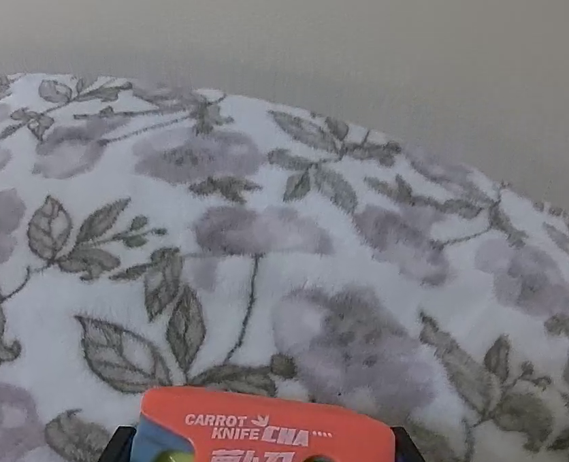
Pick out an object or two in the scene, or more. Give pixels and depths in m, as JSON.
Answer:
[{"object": "floral blanket", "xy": [22, 240], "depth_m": 0.187}]

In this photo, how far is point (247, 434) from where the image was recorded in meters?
0.095

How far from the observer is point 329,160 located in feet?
0.871

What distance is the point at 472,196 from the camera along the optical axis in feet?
0.880

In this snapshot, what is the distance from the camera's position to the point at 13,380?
0.438 ft

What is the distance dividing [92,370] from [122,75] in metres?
0.298

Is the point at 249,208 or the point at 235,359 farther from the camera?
the point at 249,208

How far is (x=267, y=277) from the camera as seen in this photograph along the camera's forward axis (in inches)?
7.41

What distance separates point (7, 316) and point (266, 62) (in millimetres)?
264

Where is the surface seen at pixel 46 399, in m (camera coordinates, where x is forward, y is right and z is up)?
(0.131, -0.091, -0.061)

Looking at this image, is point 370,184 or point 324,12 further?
point 324,12

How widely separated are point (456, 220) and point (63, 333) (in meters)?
0.224

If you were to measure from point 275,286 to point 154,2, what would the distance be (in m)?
0.275

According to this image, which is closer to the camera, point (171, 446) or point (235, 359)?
point (171, 446)

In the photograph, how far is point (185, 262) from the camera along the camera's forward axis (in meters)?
0.186

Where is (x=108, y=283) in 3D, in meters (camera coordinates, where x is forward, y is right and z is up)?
(0.174, -0.078, -0.021)

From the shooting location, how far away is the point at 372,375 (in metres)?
0.160

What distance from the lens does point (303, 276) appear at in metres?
0.192
